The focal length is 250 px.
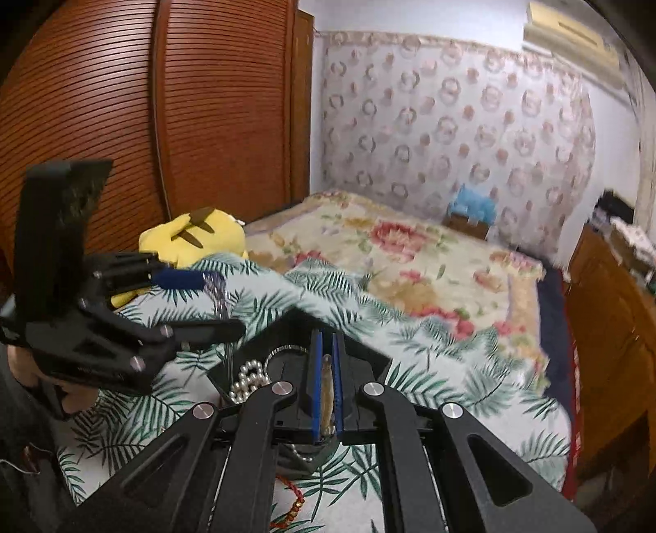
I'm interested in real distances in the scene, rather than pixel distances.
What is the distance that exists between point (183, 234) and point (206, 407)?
741 millimetres

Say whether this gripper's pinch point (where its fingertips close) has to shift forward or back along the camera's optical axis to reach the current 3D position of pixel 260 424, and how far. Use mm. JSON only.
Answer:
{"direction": "back", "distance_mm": 68}

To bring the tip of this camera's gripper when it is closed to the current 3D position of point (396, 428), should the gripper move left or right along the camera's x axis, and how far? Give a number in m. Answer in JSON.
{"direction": "right", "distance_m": 0.018}

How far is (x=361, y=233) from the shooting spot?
1.163 meters

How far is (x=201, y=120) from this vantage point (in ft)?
2.455

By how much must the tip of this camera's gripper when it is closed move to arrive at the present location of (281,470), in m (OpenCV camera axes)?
(-0.043, 0.145, 0.053)

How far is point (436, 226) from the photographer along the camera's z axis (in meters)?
1.239

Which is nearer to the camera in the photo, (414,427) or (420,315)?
(414,427)

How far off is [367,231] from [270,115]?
75.4 cm

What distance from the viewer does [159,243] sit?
58.8cm

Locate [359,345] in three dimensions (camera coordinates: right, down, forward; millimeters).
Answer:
(32, 68, 244)

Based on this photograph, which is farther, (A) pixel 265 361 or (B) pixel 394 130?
(B) pixel 394 130

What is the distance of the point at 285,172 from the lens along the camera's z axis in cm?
129.9

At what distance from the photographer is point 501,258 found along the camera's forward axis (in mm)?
1020

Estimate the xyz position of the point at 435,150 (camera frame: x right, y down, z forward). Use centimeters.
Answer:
(82.9, -96.8, 163.5)

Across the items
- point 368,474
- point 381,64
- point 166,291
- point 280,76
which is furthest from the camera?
point 381,64

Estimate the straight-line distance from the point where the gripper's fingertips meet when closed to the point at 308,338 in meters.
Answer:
0.159

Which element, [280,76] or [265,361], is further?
[280,76]

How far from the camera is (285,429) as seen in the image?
2.54 inches

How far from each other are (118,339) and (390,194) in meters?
2.160

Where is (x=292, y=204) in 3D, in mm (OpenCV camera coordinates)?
(-195, -401, 1364)

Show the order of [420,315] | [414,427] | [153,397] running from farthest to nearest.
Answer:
[420,315] → [153,397] → [414,427]

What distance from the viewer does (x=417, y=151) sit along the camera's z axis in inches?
67.56

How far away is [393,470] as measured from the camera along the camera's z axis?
0.046 metres

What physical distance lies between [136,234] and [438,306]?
111.0 centimetres

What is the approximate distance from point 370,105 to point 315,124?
1.796 feet

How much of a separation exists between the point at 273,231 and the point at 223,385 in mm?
853
